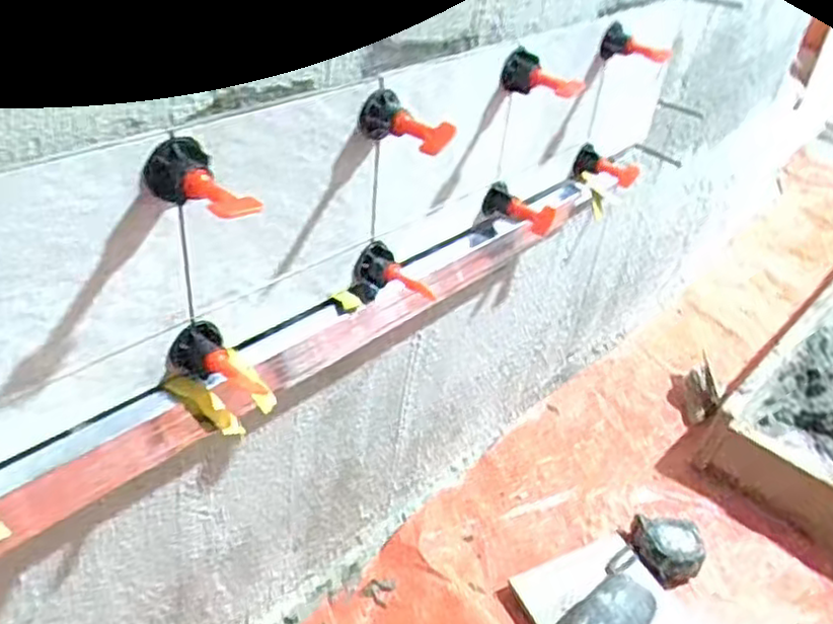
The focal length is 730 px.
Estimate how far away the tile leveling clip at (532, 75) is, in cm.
54.7
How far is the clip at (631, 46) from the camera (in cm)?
64.3
